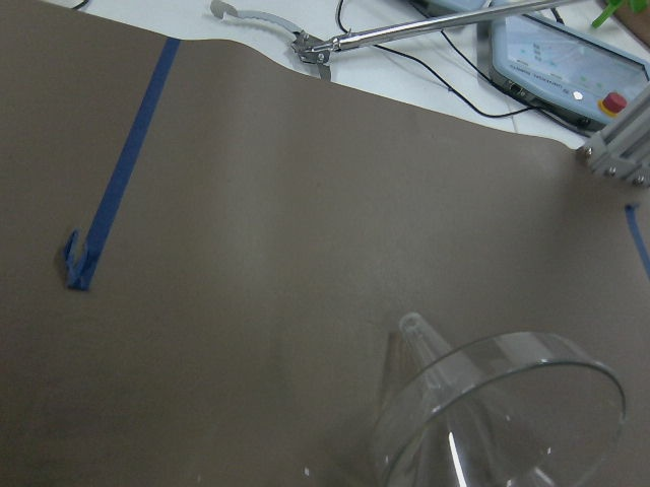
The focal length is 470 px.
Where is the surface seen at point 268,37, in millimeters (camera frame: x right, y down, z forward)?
(-68, -249, 561)

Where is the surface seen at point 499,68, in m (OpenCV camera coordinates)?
(0.231, -0.237, 0.629)

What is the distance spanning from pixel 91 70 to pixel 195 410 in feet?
0.769

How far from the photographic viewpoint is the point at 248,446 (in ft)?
0.713

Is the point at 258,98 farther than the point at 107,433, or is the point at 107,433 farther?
the point at 258,98

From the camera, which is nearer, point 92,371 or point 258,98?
point 92,371

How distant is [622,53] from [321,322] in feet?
2.517

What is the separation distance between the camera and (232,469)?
211mm

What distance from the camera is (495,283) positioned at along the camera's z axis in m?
0.316

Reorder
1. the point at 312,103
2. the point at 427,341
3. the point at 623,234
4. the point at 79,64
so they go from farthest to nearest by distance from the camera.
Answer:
the point at 623,234, the point at 312,103, the point at 79,64, the point at 427,341

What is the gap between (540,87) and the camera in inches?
24.43

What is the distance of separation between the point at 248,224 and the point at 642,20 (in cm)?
95.3

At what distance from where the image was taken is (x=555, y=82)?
63.7cm

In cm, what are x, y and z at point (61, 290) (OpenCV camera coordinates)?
(-12.9, 2.2, 23.0)

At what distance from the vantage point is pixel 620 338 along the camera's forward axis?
12.72 inches

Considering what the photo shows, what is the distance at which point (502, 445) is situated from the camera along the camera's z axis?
0.254 m

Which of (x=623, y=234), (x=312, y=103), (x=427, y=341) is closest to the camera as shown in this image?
(x=427, y=341)

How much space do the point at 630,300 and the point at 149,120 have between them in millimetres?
361

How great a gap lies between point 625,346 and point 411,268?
159mm

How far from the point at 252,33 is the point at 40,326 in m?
0.446

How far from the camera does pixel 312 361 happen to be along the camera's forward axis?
24.9cm

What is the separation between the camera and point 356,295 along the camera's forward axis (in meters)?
0.279

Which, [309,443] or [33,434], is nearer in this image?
[33,434]
